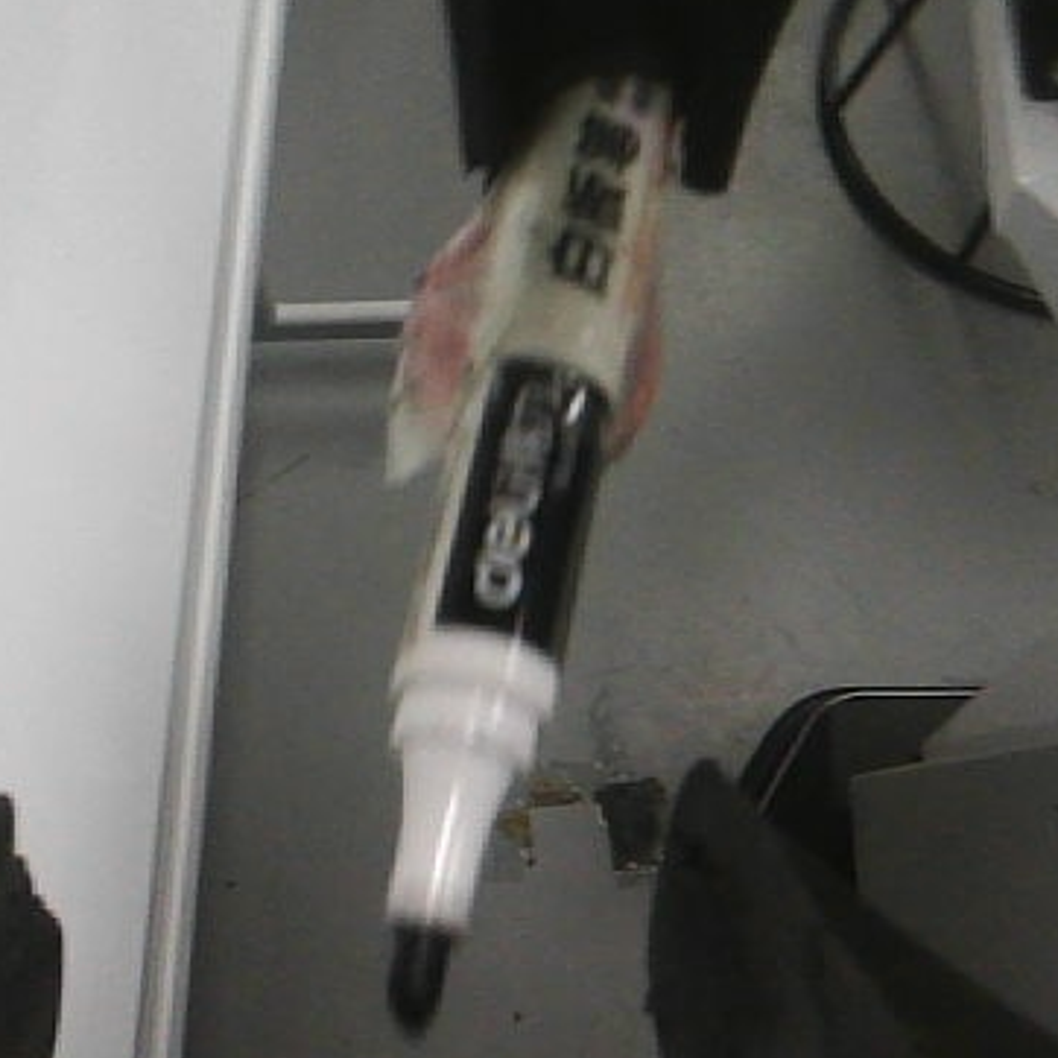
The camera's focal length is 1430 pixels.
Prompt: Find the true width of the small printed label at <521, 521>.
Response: Measured across, the small printed label at <521, 521> comes to 1.2 centimeters.

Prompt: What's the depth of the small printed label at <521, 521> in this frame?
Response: Looking through the camera, the small printed label at <521, 521> is about 13.1 centimeters away.

